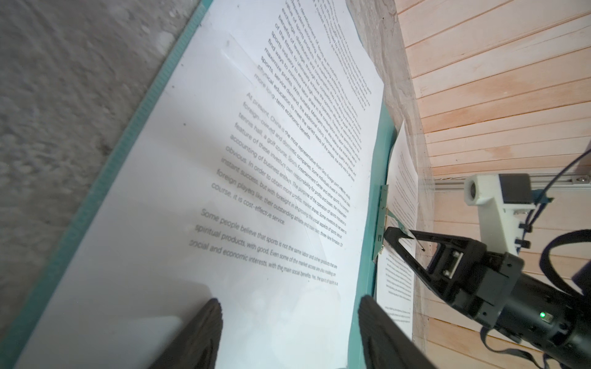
Q1. From this vantage point, how far off is the point at (447,53)? Round it. Don't use digits.
A1. forty-three centimetres

Q2. The point at (335,259): more than 40 centimetres from the lens or not? (Y/N)
A2. N

Q3. Is the point at (269,271) more in the foreground than the point at (494,200)? (Y/N)
A3. Y

Q4. From where the camera sits, does the point at (226,37) lie nearer than the point at (306,110)? (Y/N)
A4. Y

Q5. Along the viewing direction, how far away is the point at (259,322)? Round it. Don't use digits.
A5. twelve centimetres

Q6. Find the real distance, not the image one, between the point at (335,259) and the point at (259,322). Round it. Don't use digits.
A6. nine centimetres

